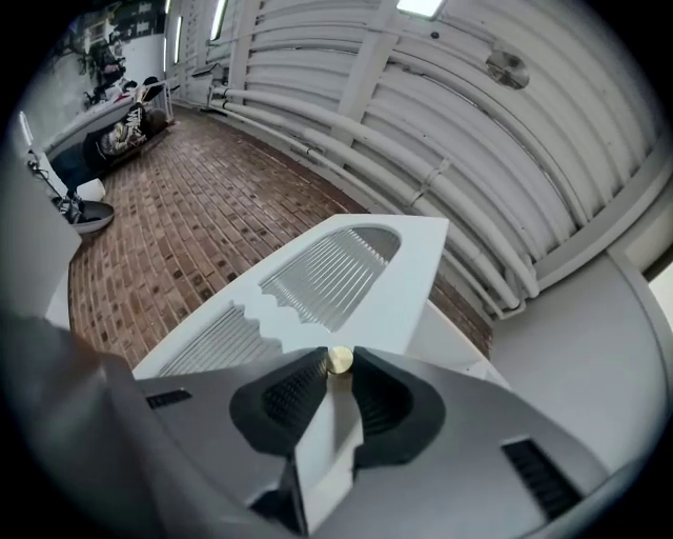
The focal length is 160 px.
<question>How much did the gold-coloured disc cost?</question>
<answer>I can't tell its price from a photo.</answer>
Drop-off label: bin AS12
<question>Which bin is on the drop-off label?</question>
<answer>Bin AS12</answer>
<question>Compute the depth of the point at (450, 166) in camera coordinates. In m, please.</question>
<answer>0.871 m or so.</answer>
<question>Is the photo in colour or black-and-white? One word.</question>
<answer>Colour</answer>
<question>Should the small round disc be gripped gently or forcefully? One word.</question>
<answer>Gently</answer>
